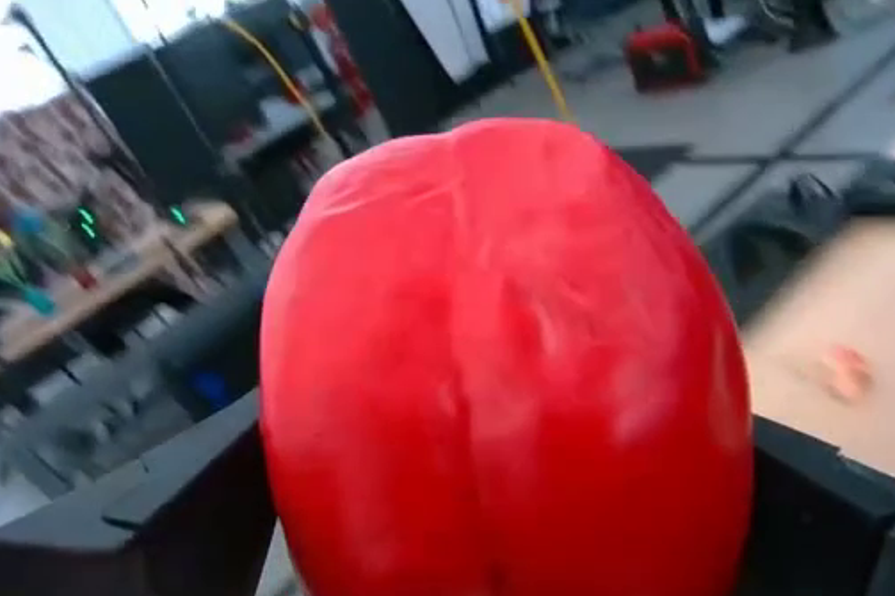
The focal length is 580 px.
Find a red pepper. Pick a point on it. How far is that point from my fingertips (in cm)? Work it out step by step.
Where the fingertips would meet: at (481, 416), depth ~ 11.0 cm
Red pepper: at (507, 418), depth ~ 6.5 cm
Ahead = object depth - fingertip depth = 6.5 - 11.0 = -4.5 cm
Right of the fingertips ~ -0.1 cm
Down from the fingertips ~ -0.7 cm
Straight-line distance = sqrt(ahead**2 + right**2 + down**2) = sqrt((-4.5)**2 + (-0.1)**2 + (-0.7)**2) = 4.6 cm
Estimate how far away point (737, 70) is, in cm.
355.7
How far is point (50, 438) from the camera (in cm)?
238.7
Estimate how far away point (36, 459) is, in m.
2.353
